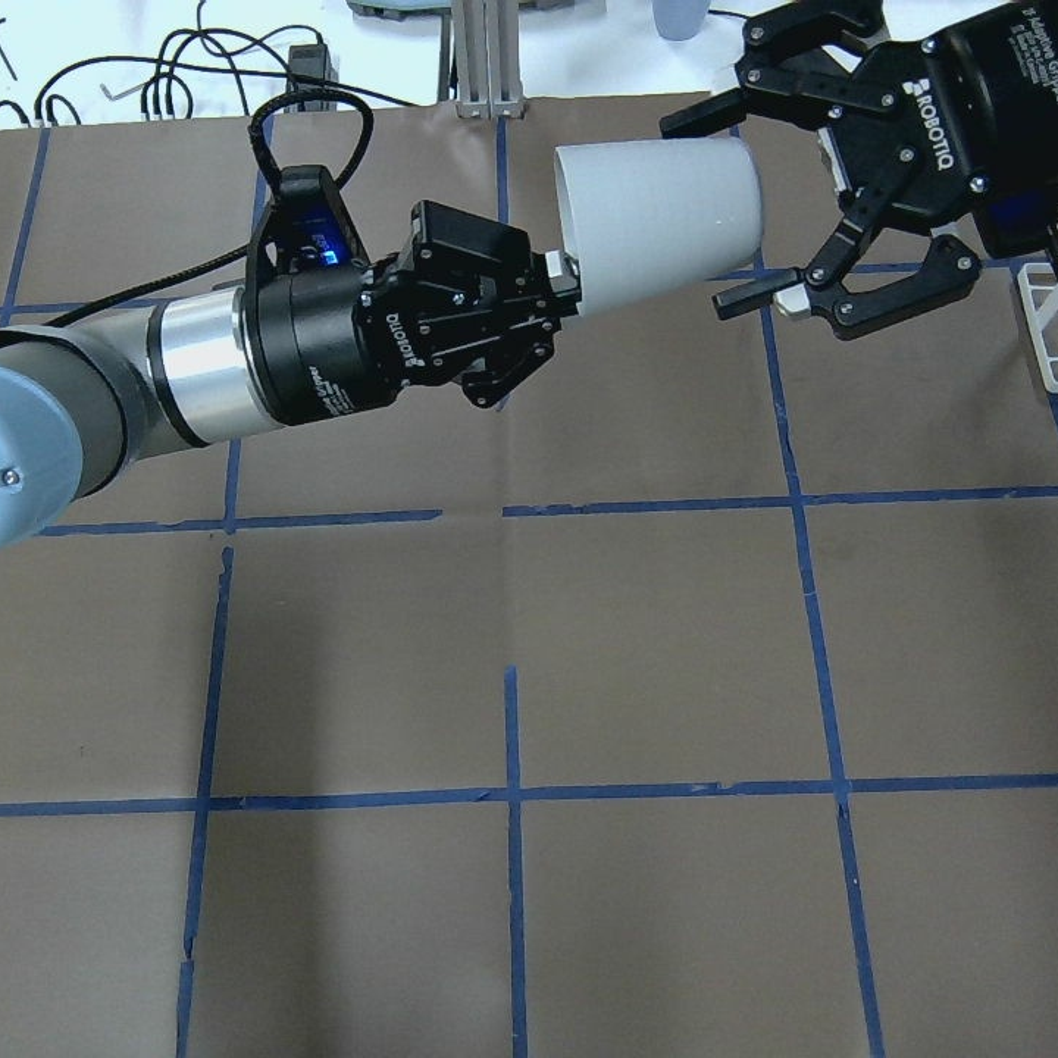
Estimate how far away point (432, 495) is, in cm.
89.8
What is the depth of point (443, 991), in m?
0.73
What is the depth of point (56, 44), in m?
1.26
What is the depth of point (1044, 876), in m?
0.74
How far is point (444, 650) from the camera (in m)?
0.83
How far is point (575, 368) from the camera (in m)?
0.94
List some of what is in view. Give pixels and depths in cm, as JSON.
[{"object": "aluminium frame post", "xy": [487, 33], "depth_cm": 97.3}, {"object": "blue cup on desk", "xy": [675, 19], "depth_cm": 118.0}]
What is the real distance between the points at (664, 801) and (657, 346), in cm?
41.2
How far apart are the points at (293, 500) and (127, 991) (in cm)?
40.3
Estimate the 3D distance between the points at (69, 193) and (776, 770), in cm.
88.3
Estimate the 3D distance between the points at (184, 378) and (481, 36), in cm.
63.8
